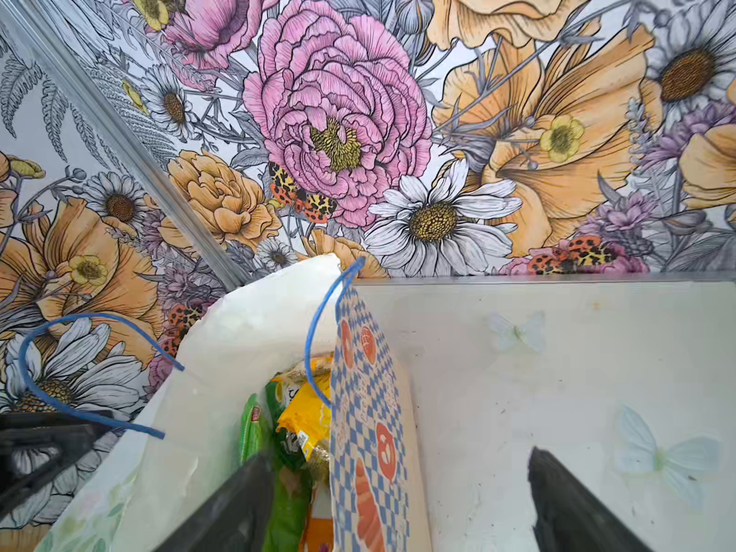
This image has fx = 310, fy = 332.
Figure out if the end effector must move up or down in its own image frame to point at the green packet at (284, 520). down
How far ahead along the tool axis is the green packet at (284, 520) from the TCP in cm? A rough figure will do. 15
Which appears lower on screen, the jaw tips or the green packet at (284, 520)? the green packet at (284, 520)
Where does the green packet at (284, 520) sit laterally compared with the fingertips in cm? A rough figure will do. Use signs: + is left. +13
